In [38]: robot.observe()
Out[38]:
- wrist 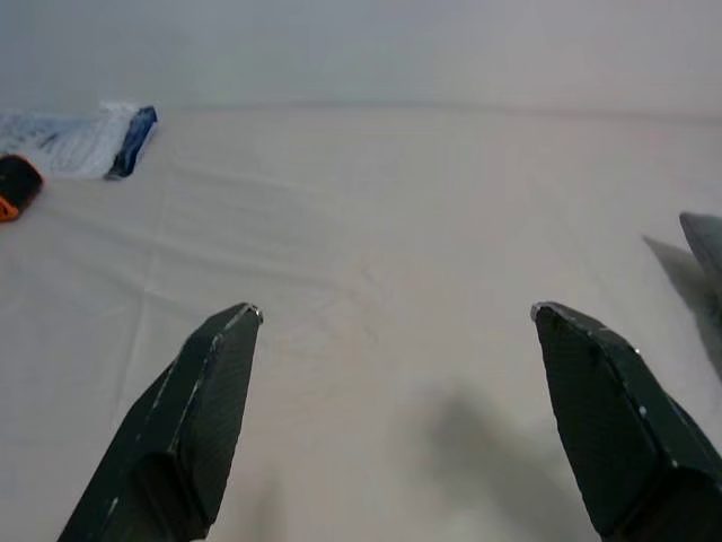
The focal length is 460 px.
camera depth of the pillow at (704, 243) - 46.7 centimeters.
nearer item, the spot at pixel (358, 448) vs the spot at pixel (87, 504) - The spot at pixel (87, 504).
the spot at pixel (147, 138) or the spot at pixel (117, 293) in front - The spot at pixel (117, 293).
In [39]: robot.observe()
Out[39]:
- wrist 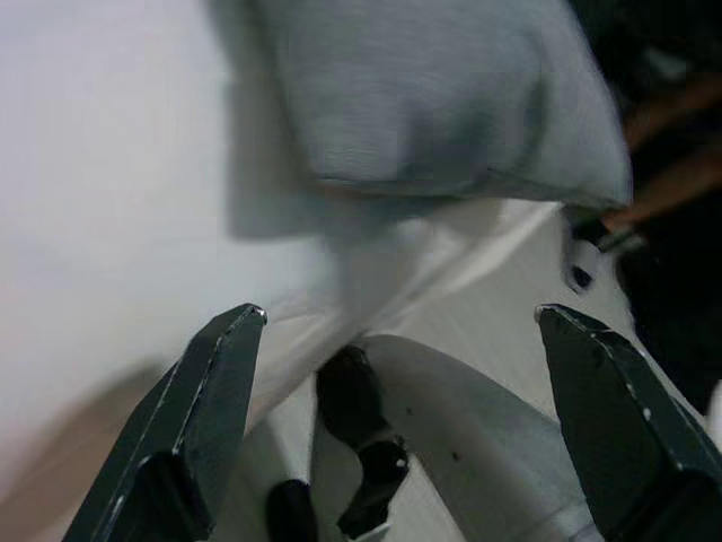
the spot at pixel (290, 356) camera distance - 19.9 centimeters.
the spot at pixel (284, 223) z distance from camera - 17.6 centimeters.
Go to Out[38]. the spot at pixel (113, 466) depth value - 6.4 centimeters.
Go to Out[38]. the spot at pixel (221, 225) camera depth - 57.5 centimeters.
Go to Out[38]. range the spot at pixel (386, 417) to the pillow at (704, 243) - 37.3 centimeters.
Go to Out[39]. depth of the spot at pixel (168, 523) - 7.0 centimeters.
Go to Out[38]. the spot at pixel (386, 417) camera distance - 38.0 centimeters.
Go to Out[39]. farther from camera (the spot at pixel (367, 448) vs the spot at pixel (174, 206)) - The spot at pixel (367, 448).
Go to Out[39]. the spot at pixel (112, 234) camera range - 13.2 centimeters.
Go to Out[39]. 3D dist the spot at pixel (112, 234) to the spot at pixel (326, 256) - 8.2 centimeters.
